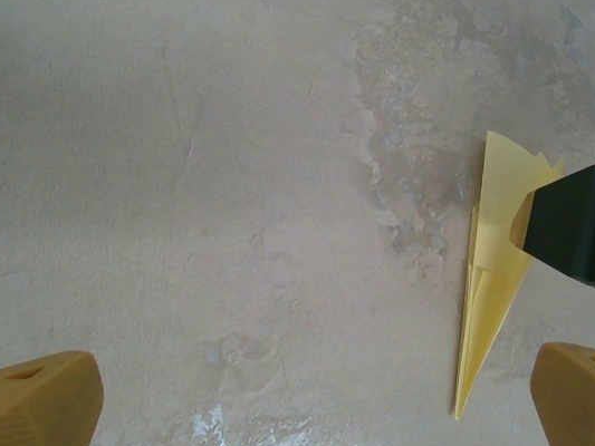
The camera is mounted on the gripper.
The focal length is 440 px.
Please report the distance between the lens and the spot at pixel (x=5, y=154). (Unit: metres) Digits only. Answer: 0.196
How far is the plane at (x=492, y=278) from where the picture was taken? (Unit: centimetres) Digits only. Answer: 29.4
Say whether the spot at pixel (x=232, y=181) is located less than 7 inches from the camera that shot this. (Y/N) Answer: N
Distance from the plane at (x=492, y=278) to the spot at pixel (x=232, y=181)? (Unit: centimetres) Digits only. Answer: 18.8
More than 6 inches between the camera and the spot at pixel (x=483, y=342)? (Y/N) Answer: Y
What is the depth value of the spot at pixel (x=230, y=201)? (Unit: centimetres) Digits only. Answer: 23.4
